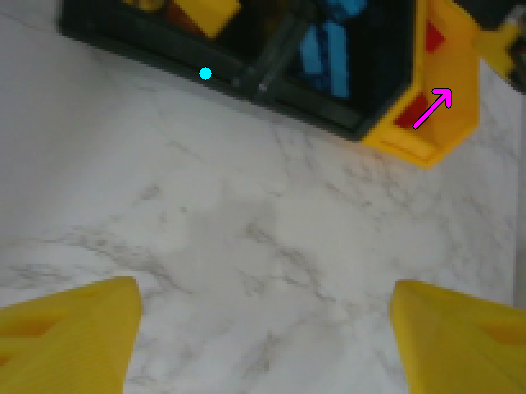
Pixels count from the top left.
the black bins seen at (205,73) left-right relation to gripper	left
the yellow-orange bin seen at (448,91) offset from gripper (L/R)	right 7.7 inches
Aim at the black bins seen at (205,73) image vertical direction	up
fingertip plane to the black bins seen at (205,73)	6.0 inches
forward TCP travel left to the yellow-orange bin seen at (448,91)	11.5 inches
